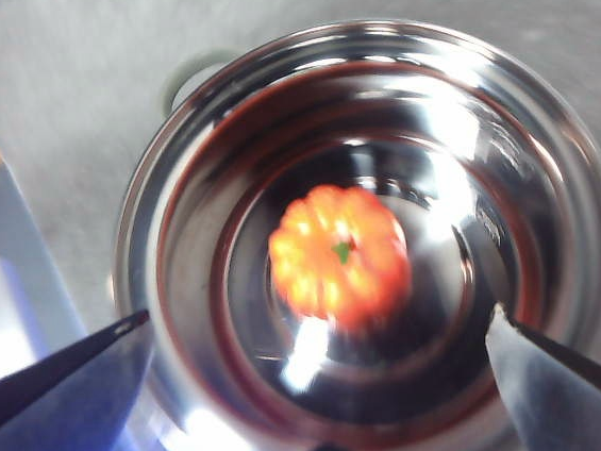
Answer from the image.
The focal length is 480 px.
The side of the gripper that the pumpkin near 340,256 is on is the right.
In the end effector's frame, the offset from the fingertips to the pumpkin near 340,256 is 0.4 inches right, 1.5 inches down and 5.0 inches forward.
